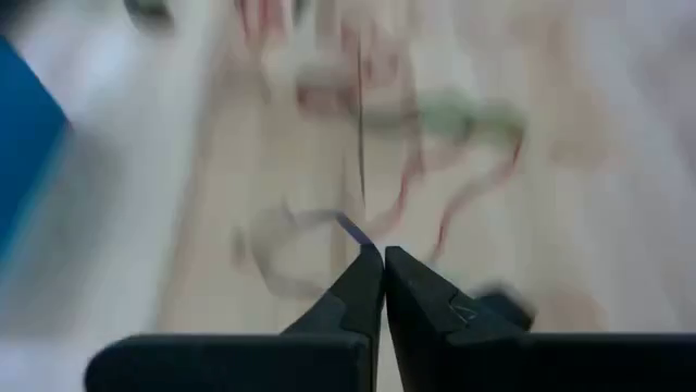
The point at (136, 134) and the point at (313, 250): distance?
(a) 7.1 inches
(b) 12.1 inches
(a) 7.1 inches
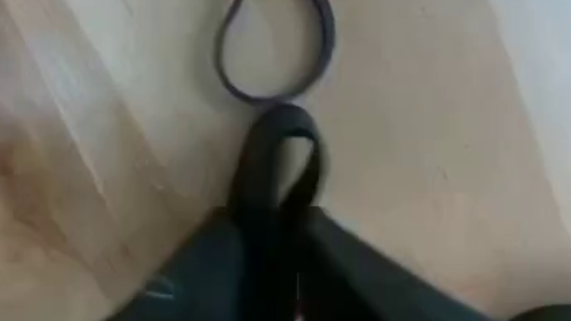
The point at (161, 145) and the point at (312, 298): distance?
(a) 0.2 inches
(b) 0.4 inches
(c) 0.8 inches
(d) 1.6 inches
(d) 1.6 inches
